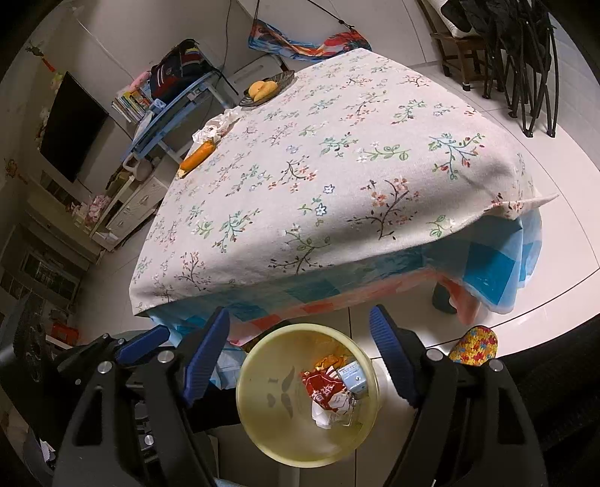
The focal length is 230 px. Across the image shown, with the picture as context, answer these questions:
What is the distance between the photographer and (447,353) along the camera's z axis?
1.267 feet

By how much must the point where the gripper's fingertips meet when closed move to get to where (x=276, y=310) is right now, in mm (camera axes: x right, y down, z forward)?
(-34, 48, 190)

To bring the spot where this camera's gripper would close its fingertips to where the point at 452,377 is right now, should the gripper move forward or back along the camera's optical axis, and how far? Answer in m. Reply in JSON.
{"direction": "back", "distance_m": 0.073}

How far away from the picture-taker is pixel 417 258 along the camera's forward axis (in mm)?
235

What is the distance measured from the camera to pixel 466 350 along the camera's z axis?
0.322 m

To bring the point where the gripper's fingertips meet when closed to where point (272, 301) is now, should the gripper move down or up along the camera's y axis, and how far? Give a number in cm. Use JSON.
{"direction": "down", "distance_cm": 2.9}

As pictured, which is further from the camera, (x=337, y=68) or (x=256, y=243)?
(x=337, y=68)

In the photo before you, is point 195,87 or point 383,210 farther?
point 195,87

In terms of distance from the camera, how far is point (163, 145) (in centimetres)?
134.4

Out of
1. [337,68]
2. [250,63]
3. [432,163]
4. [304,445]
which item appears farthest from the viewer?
[250,63]

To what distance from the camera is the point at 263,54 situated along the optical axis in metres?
0.997

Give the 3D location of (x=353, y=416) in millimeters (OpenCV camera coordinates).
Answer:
(108, 337, 369)

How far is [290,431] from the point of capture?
31.6 cm

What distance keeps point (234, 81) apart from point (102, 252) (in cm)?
313.2

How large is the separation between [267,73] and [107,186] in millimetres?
1807

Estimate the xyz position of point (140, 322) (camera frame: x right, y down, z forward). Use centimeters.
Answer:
(-94.6, 42.6, 107.9)

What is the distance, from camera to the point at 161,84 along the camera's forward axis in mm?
793

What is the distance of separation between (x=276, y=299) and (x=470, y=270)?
0.236 m

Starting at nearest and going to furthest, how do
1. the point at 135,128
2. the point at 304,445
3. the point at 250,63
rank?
the point at 304,445 < the point at 250,63 < the point at 135,128

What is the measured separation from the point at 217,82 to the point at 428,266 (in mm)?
1413

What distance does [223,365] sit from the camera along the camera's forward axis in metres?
0.394

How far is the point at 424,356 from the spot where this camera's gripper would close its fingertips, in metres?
0.075

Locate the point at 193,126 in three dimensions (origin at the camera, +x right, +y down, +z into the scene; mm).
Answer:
(-783, -912, 1376)

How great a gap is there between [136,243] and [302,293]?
2106mm

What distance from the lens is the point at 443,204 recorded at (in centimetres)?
14.1

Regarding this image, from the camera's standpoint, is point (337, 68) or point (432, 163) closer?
point (432, 163)

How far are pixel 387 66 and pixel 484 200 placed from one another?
0.926 feet
